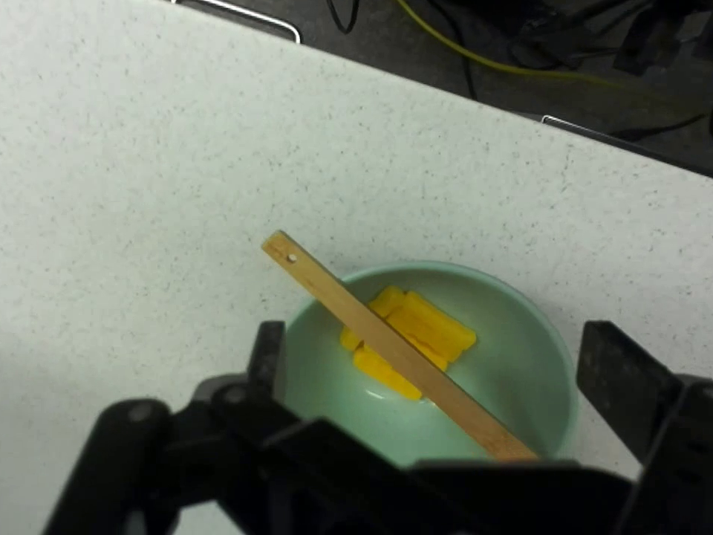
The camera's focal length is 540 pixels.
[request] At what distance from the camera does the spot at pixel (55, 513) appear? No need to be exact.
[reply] The spot at pixel (55, 513) sits about 82 mm away.
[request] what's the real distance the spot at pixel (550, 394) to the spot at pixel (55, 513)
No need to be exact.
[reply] roughly 259 mm
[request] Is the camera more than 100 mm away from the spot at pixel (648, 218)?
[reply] Yes.
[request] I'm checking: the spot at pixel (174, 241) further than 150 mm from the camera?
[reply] Yes.
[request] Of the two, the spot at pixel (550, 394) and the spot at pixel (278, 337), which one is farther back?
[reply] The spot at pixel (550, 394) is the farther one.
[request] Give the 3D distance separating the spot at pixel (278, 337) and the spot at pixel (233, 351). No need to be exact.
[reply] 257 mm or so.
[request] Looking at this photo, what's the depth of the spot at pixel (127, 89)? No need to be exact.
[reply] Maybe 331 mm.
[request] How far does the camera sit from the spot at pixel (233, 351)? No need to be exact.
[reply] Close to 386 mm.
